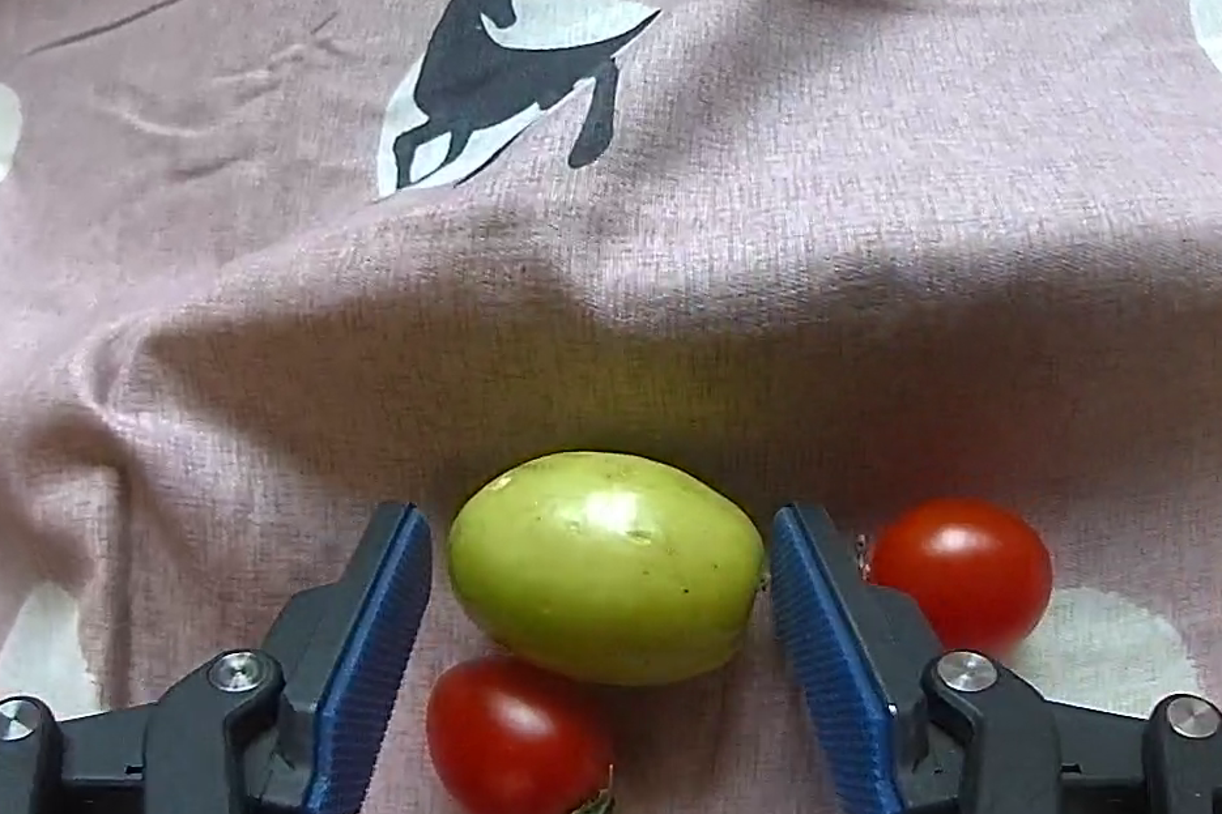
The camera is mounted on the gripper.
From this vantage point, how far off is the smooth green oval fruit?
9.9 centimetres
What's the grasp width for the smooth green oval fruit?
4.2 centimetres
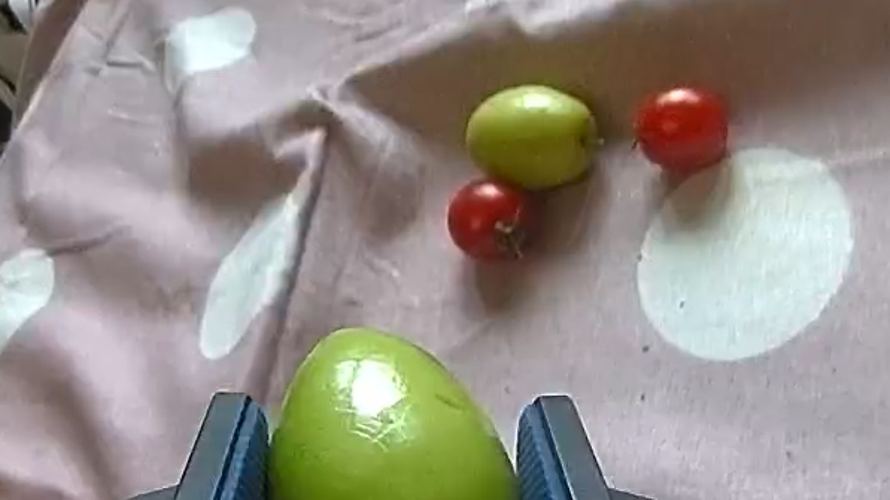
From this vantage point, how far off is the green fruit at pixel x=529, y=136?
29.8 centimetres
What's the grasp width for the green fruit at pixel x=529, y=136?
4.2 centimetres
